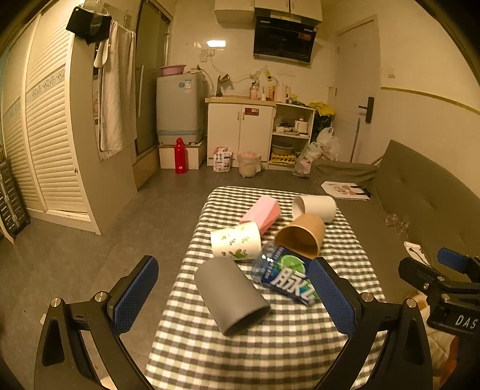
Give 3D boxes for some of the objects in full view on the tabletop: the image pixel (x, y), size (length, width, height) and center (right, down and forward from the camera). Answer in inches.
- gray cup: [232, 300]; [3.7, 2.8, 2.6]; [-0.6, 5.4, 8.7] in

